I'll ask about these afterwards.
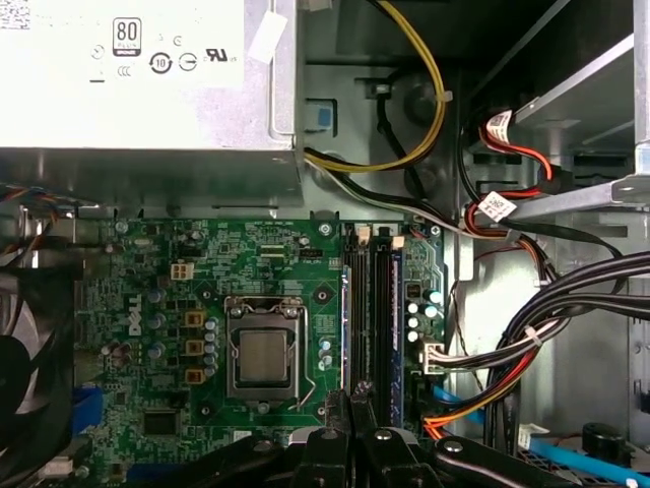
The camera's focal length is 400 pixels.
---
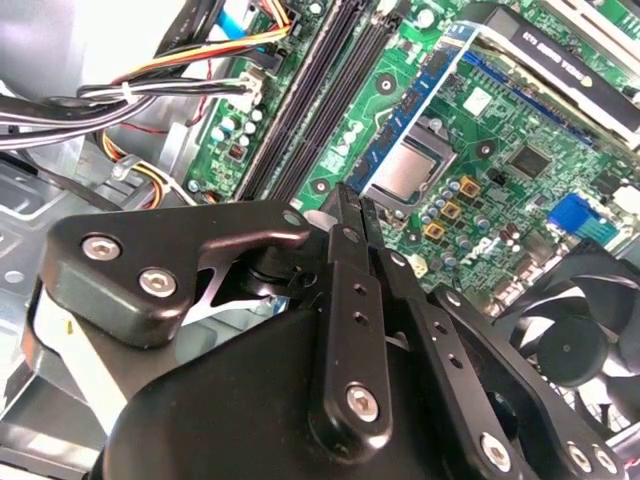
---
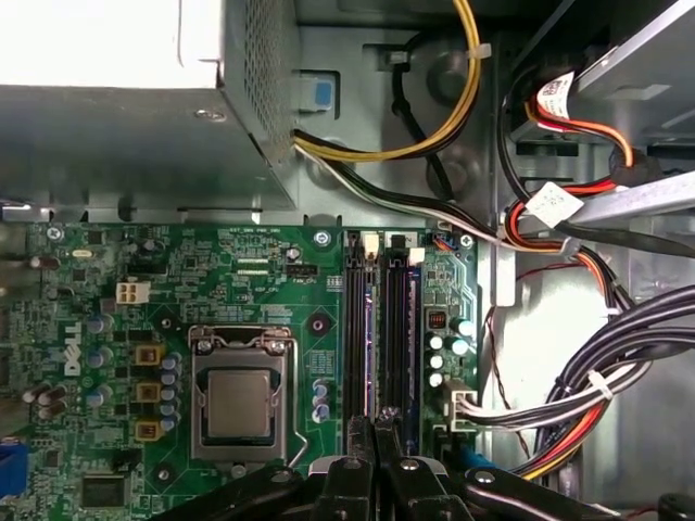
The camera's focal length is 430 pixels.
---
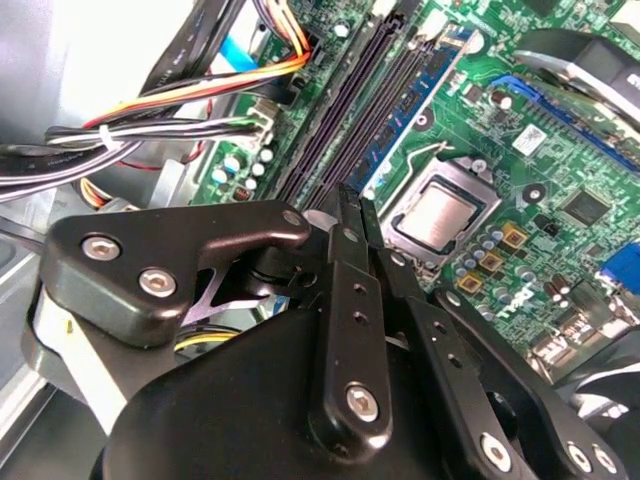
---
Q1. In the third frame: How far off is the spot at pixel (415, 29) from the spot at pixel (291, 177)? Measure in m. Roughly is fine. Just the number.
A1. 0.11

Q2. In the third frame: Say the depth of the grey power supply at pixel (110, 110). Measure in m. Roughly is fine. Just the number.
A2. 0.08

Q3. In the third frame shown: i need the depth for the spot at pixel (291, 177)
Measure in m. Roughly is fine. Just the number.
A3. 0.19

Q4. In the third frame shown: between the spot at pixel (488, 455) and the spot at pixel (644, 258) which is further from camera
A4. spot at pixel (488, 455)

